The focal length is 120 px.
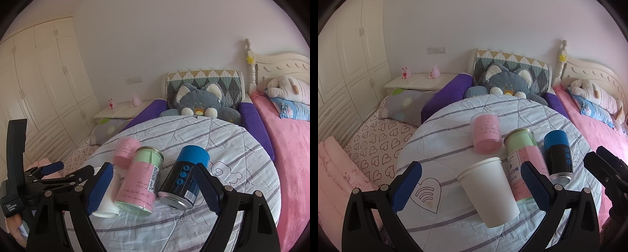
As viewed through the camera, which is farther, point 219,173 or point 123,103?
point 123,103

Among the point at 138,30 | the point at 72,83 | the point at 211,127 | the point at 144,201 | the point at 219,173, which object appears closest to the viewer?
the point at 144,201

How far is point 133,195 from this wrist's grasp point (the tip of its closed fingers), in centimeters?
8.0

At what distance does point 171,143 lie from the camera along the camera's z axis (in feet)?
1.122

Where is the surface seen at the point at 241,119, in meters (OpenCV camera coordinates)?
(0.562, -0.084, 0.599)

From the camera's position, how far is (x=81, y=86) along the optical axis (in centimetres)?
167.4

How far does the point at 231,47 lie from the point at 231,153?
3.449 ft

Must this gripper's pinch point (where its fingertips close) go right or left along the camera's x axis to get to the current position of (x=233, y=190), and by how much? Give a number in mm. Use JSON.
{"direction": "right", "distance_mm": 58}

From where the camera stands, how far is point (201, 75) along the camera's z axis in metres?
0.885

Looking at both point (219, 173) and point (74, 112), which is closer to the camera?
point (219, 173)

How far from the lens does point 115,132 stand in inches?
44.67

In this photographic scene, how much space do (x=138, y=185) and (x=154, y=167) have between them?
0.051 m

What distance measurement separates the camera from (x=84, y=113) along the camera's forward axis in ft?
5.905

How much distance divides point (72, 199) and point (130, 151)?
23.1 centimetres

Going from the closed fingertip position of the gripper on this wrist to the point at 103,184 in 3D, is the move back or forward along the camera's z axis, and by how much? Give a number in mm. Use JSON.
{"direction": "back", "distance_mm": 39}

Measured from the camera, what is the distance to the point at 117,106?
167.4 cm

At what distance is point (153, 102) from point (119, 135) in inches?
27.32

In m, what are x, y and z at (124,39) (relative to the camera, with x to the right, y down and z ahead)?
(-0.349, -1.155, 1.109)

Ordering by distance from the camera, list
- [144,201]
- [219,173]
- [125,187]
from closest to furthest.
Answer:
[144,201] → [125,187] → [219,173]

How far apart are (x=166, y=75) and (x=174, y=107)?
0.371 m

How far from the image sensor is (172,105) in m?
1.044

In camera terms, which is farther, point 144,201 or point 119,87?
point 119,87

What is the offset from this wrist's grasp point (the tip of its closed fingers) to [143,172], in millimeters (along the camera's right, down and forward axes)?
(-18, 33, 77)

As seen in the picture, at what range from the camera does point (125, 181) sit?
19.7cm

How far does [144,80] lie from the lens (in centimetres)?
134.7

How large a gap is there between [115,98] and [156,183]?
1.780 meters

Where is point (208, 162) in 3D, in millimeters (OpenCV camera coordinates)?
(109, 58, 211)
